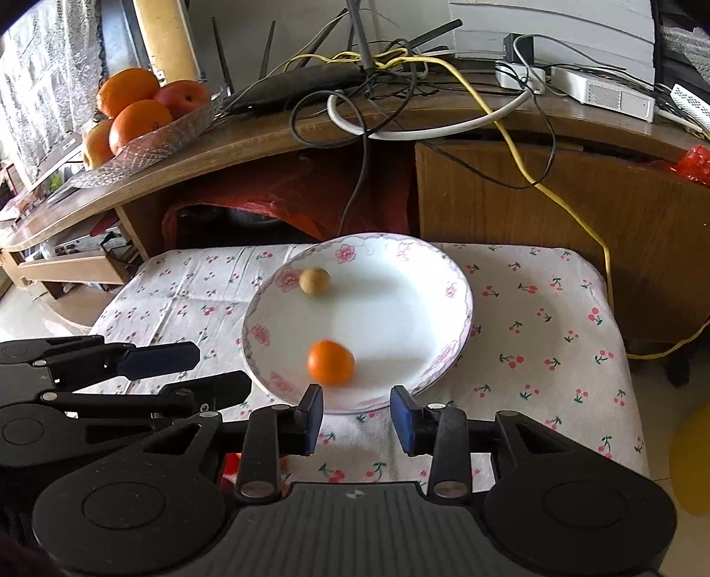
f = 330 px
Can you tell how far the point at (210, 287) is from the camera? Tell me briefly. The depth is 327mm.
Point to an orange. (331, 362)
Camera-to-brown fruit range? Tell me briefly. Around 279mm.
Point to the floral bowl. (444, 284)
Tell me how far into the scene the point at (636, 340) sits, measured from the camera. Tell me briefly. Depth: 293mm.
